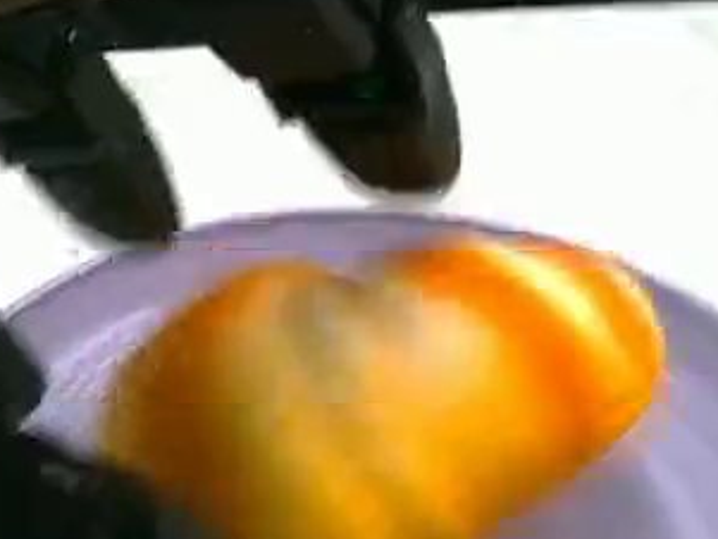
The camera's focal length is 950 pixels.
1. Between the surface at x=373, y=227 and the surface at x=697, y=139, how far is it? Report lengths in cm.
19.0 centimetres
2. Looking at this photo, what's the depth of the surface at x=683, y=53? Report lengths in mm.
500 millimetres
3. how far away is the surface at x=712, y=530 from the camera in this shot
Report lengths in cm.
21.9 centimetres
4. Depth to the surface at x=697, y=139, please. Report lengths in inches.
16.2 inches
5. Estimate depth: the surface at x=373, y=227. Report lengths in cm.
29.0 centimetres
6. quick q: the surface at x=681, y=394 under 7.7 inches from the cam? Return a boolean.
False
